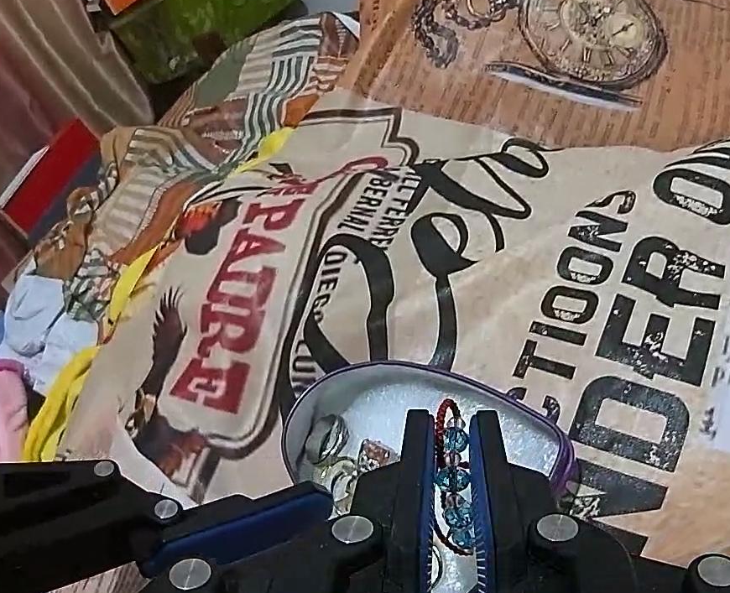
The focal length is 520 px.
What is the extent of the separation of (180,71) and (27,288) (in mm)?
983

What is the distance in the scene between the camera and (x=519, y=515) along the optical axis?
0.269 feet

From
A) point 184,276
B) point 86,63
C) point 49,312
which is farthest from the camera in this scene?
point 86,63

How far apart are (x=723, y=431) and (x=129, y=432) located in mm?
272

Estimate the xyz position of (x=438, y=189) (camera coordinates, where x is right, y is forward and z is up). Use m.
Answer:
(0.040, 0.286, 0.060)

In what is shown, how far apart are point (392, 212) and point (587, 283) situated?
0.384 ft

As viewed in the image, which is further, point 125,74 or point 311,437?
point 125,74

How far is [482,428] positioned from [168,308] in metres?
0.223

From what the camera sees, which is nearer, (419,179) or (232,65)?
(419,179)

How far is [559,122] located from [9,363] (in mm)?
740

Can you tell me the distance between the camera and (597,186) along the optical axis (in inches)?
10.46

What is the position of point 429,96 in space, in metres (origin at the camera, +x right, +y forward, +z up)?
(0.048, 0.394, 0.161)

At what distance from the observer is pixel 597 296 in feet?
0.614

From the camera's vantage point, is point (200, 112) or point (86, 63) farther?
point (86, 63)

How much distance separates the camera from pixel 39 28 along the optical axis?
1.263 meters

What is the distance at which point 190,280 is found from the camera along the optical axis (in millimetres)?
282

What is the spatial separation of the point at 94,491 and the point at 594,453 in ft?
0.538

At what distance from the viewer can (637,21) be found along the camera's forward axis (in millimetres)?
353

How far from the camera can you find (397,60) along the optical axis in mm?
408

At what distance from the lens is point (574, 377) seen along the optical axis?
0.583 ft

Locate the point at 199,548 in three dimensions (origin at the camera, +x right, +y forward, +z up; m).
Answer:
(-0.046, 0.121, -0.065)

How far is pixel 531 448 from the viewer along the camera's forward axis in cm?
14.6

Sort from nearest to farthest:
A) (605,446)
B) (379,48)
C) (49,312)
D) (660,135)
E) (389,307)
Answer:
(605,446)
(389,307)
(660,135)
(379,48)
(49,312)
